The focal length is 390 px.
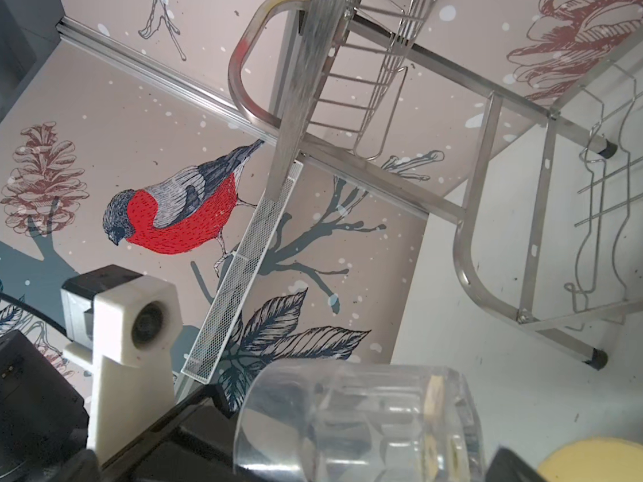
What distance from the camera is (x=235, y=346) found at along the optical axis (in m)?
0.778

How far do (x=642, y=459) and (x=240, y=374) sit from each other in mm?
648

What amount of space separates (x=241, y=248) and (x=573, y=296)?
1.874ft

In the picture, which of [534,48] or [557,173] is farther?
[534,48]

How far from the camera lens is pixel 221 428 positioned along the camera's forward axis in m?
0.191

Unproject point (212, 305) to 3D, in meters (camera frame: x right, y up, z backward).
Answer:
(-0.214, -0.118, -0.737)

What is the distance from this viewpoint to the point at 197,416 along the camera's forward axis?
0.199 m

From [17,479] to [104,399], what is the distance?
9.3cm

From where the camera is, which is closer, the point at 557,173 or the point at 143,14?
the point at 557,173

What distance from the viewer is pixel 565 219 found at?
0.479 m

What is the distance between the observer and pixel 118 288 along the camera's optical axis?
0.166 meters

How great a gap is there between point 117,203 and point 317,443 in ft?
2.591

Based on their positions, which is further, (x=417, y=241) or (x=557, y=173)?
(x=417, y=241)

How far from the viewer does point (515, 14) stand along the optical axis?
0.558 m

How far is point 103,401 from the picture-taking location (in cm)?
16.6

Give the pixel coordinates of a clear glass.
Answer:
[373,457]

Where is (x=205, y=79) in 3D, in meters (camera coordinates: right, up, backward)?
(-0.267, 0.343, -0.867)

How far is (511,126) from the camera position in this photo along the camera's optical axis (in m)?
0.706
